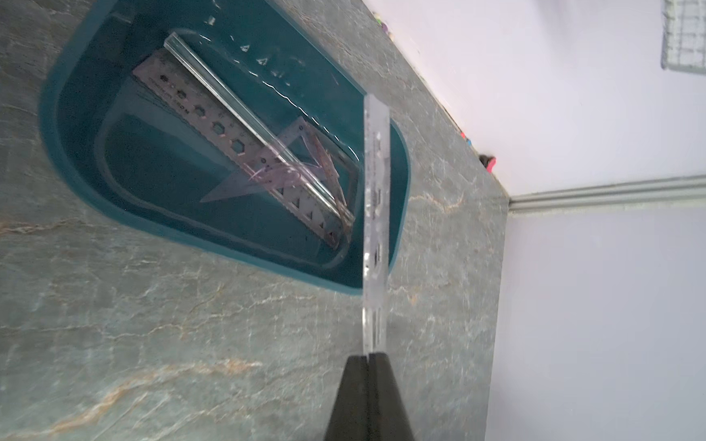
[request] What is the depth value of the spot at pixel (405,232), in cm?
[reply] 37.8 centimetres.
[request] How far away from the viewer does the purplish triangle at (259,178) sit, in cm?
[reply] 24.0 centimetres.
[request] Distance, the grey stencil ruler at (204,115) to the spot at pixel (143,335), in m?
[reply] 0.154 metres.
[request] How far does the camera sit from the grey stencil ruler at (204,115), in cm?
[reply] 21.3 centimetres.
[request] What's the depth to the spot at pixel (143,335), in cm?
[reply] 18.7 centimetres.
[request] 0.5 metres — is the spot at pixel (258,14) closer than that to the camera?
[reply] Yes.
